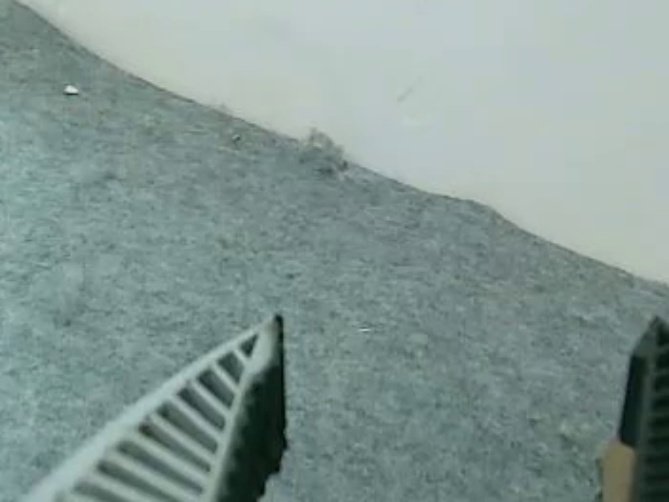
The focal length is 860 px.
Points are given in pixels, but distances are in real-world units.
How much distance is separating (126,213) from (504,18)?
0.217 metres

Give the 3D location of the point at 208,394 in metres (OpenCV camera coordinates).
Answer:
(-0.015, 0.018, 0.108)

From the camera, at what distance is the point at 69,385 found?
31.8 cm

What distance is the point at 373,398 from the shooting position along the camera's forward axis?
1.128ft

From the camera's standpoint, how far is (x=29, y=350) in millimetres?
328

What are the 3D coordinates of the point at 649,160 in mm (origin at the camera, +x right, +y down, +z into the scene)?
(167, -48, 445)

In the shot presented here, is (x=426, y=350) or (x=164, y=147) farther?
(x=164, y=147)

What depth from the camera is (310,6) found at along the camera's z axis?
481 mm

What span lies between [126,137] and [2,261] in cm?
13.0

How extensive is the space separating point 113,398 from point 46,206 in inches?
5.05

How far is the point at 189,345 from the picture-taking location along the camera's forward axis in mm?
347

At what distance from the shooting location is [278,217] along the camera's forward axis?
0.441 m

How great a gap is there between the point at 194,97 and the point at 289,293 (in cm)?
19.8

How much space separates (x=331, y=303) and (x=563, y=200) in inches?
6.41

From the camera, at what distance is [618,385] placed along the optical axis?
0.383m

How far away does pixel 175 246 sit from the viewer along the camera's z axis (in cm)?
40.2

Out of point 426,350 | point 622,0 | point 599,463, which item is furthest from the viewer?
point 622,0

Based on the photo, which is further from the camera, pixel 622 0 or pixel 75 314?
pixel 622 0

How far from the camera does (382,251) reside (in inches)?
17.06

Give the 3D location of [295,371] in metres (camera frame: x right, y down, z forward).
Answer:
(-0.015, 0.048, 0.347)

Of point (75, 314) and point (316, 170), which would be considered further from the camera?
point (316, 170)

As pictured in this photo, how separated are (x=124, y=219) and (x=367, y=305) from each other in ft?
0.401

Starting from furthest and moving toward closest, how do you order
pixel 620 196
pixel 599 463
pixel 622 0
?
1. pixel 620 196
2. pixel 622 0
3. pixel 599 463
